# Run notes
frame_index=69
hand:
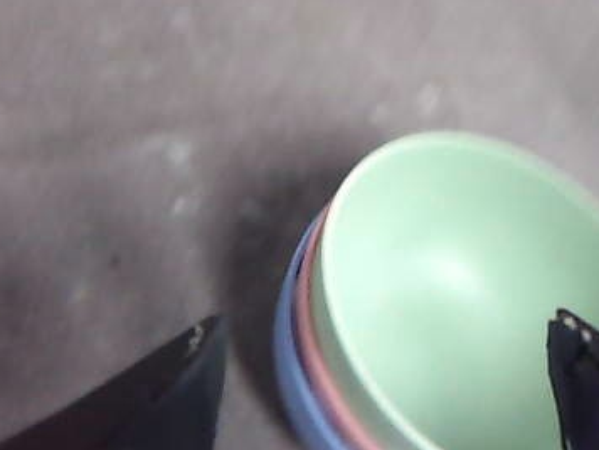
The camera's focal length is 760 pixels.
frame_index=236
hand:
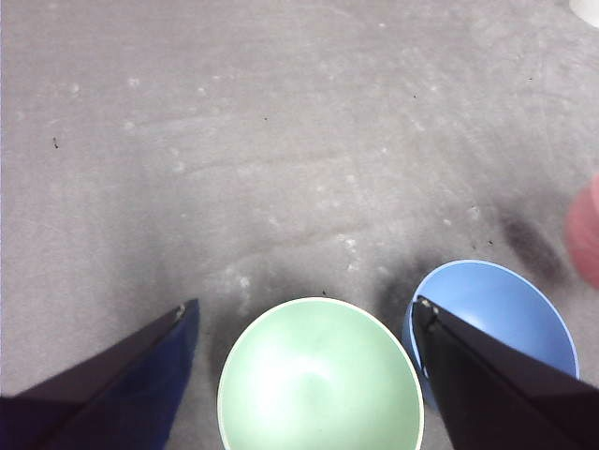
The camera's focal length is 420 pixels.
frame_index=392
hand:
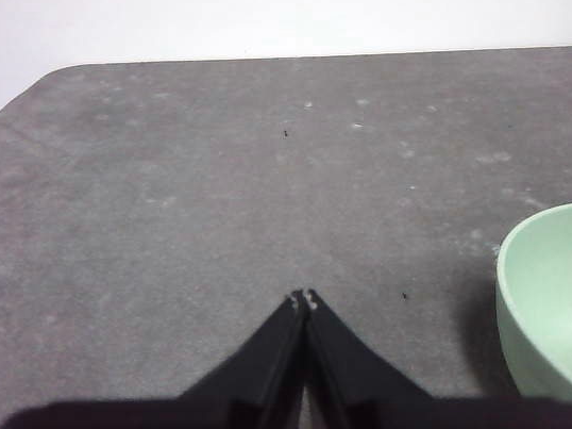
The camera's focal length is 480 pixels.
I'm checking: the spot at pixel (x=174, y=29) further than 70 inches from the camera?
no
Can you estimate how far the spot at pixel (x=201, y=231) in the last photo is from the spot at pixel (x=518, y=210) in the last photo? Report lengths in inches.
10 inches
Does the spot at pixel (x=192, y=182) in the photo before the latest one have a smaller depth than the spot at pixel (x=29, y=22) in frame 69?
no
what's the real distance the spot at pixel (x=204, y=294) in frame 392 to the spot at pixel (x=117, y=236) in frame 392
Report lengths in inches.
4 inches
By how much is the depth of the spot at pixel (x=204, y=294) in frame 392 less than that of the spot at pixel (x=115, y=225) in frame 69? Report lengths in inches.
2 inches
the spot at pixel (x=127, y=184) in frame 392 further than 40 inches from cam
no
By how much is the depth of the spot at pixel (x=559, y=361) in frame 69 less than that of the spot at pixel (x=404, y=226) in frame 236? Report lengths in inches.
15 inches
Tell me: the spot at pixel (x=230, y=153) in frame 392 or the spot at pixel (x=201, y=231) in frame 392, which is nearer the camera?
the spot at pixel (x=201, y=231) in frame 392
